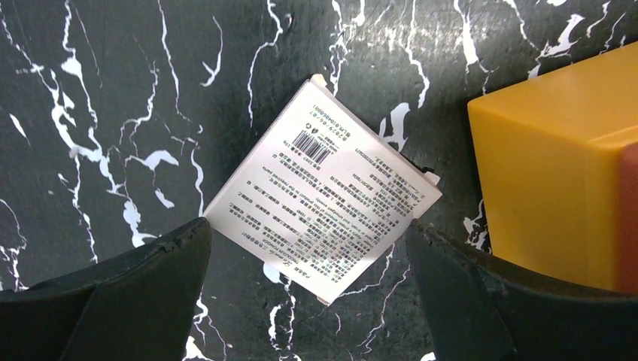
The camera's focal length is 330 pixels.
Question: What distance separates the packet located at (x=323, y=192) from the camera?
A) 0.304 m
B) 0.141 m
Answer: B

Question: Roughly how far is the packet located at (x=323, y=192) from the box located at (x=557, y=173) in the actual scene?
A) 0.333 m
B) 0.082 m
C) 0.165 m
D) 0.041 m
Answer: B

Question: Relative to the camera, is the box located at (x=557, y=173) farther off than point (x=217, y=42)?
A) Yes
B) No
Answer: B

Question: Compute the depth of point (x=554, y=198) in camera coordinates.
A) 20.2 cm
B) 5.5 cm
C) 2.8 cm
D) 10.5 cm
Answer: D

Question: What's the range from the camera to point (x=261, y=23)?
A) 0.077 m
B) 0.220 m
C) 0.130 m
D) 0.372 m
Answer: C

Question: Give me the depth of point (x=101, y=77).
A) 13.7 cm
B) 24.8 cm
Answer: A

